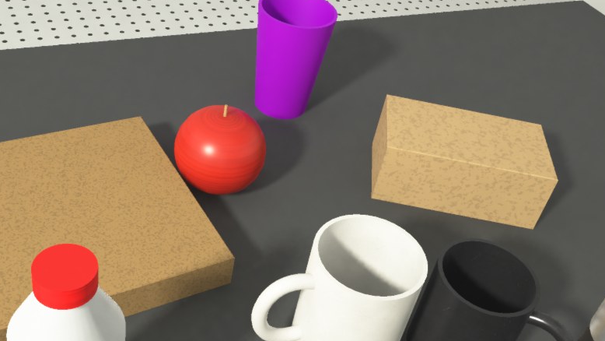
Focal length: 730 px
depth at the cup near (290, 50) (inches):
26.2
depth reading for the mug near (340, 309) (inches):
17.7
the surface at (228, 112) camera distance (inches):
23.4
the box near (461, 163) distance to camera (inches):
24.4
